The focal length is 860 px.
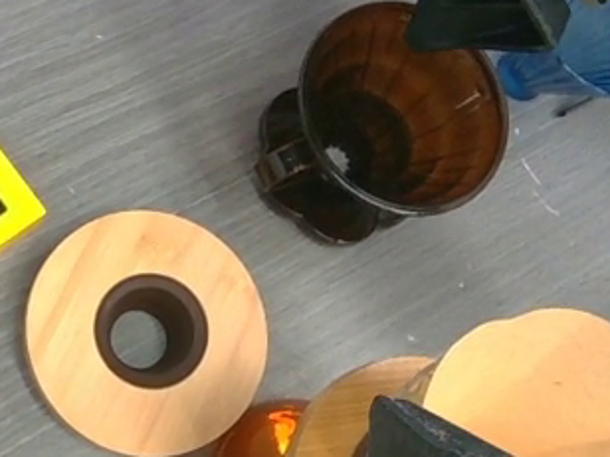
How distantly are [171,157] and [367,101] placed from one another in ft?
0.353

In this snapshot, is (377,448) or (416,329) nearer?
(377,448)

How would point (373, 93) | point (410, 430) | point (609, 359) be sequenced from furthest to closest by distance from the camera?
point (373, 93), point (609, 359), point (410, 430)

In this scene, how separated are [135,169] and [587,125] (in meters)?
0.281

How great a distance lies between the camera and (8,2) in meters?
0.448

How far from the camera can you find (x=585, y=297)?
1.758ft

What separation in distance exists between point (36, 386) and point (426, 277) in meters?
0.225

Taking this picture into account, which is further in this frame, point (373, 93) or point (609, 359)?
point (373, 93)

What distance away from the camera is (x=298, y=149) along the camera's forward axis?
1.341ft

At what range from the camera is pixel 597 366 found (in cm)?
25.9

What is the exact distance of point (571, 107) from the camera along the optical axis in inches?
22.28

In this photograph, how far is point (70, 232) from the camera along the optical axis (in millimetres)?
429

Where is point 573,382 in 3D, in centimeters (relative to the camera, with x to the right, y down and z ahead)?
(7.3, 4.4, 25.4)

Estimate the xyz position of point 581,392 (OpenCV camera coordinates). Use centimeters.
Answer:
(7.5, 4.6, 25.4)

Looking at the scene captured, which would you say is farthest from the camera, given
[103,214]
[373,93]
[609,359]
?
[373,93]

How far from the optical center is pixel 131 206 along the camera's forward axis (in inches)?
17.55

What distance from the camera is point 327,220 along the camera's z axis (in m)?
0.463

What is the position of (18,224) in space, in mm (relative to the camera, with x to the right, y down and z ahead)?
(-134, -3, 388)

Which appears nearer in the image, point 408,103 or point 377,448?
point 377,448

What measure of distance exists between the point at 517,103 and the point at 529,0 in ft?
0.632

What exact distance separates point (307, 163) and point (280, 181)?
0.051 feet

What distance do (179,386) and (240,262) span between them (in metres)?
0.087

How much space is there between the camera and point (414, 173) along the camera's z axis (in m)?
0.466
